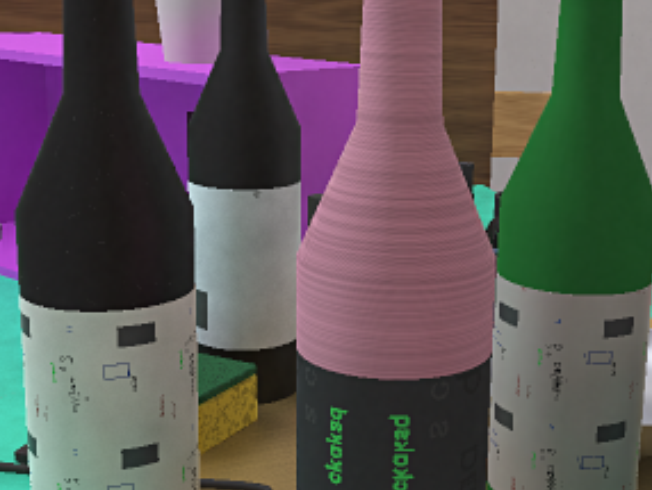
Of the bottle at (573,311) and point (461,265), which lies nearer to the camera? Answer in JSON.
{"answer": "point (461,265)"}
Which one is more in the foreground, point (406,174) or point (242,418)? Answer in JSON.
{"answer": "point (406,174)"}
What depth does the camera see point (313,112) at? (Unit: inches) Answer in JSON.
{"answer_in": 35.3}
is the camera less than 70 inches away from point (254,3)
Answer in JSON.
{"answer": true}
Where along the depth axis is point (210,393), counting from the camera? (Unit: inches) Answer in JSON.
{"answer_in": 27.1}
